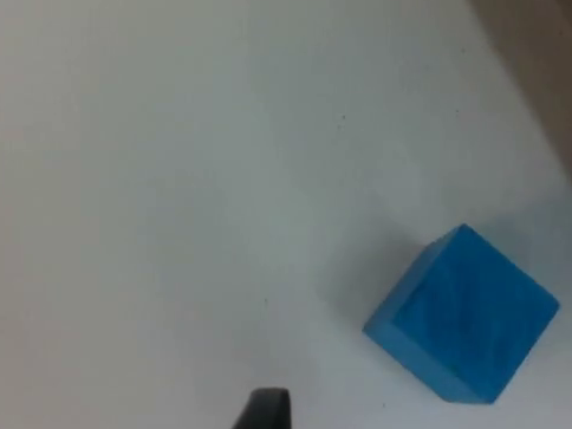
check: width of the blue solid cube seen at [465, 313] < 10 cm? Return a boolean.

true

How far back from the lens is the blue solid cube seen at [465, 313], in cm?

27.7 cm

